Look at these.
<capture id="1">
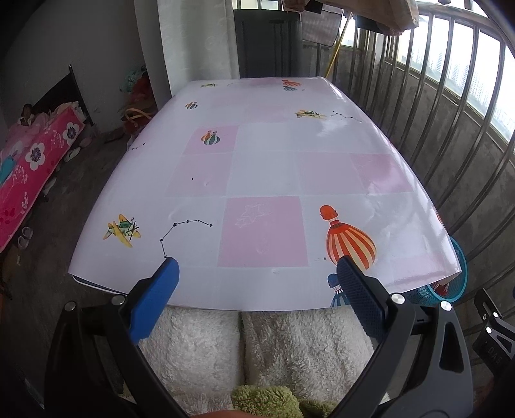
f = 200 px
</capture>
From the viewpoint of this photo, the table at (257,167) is 29.3 centimeters away.
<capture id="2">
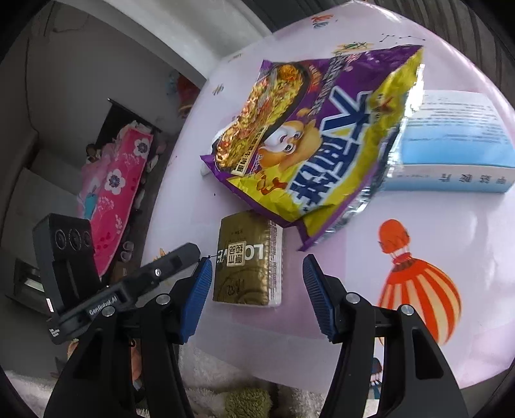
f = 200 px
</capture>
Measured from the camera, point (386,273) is 10.5 centimeters away.
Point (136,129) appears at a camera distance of 204.8 centimeters.
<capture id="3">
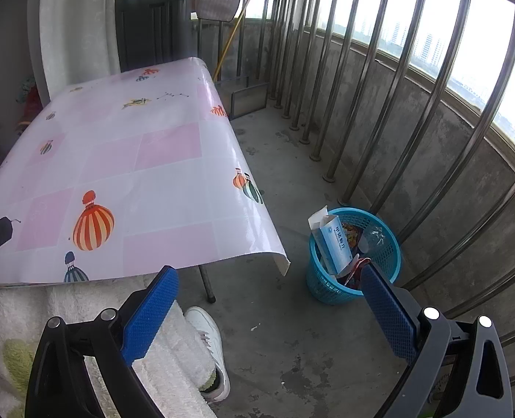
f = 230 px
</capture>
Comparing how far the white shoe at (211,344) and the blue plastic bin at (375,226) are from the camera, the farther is the blue plastic bin.
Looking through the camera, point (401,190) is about 67.9 centimeters away.
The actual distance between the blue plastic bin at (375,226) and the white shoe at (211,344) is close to 51.1 centimeters.
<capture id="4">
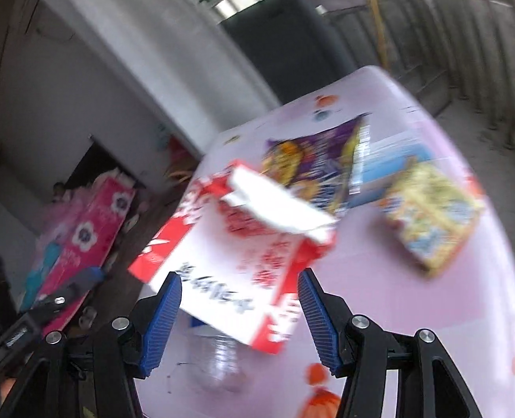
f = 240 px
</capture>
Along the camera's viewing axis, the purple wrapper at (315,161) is 33.2 centimeters out.
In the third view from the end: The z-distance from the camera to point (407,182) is 11.4 centimeters.
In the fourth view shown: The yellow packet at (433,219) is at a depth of 18.3 centimeters.
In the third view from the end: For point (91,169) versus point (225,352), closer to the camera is point (225,352).
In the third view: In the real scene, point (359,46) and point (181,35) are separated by 75.1 centimeters, point to point.
